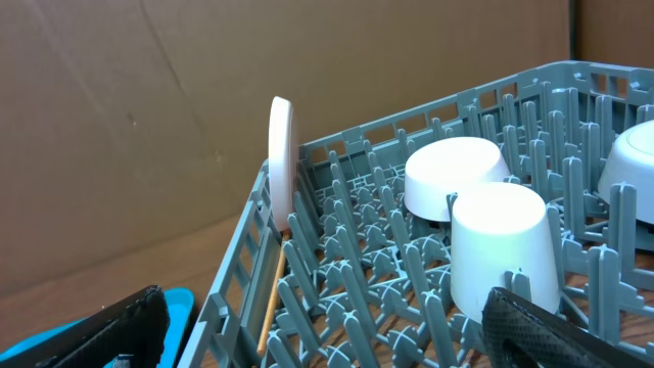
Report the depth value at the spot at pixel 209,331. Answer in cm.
24.0 cm

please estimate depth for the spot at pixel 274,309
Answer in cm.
32.9 cm

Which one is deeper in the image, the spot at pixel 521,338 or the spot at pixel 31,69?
The spot at pixel 31,69

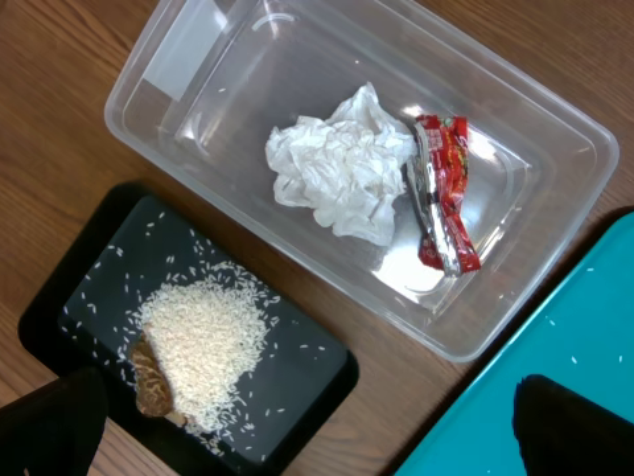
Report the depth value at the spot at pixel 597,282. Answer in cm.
38.4 cm

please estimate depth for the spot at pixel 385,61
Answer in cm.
38.5 cm

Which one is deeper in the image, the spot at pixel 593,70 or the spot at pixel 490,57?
The spot at pixel 593,70

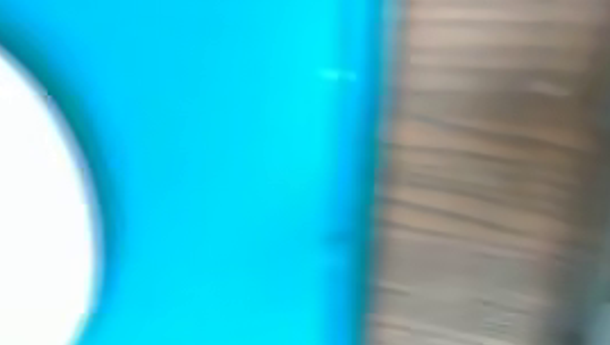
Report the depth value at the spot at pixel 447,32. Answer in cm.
27.1 cm

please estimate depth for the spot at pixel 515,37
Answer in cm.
26.2 cm

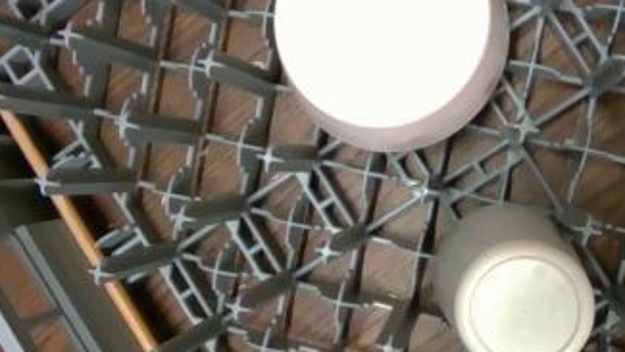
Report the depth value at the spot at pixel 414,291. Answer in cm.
36.5 cm

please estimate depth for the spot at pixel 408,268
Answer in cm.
36.7 cm

